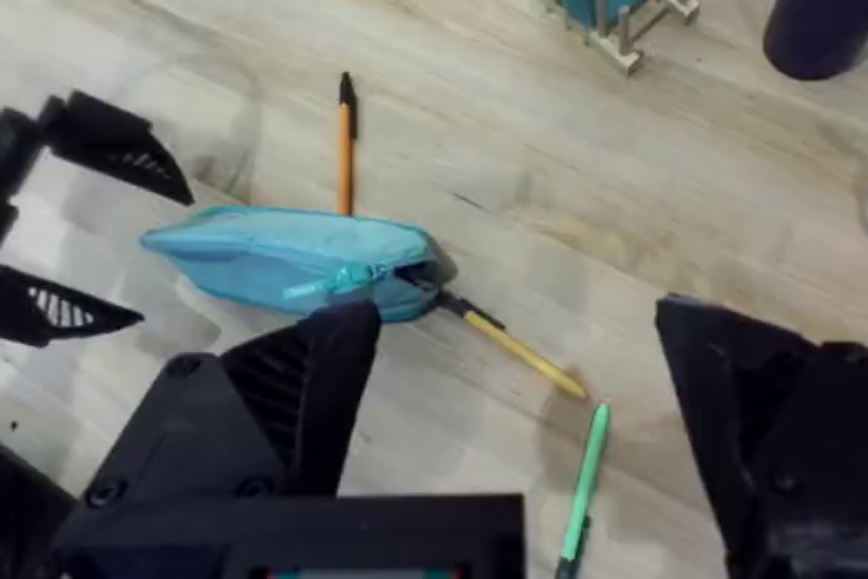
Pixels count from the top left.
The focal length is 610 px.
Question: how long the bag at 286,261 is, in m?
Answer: approximately 0.223 m

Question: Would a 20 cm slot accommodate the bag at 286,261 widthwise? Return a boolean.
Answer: true

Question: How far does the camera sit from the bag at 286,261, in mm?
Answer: approximately 437 mm

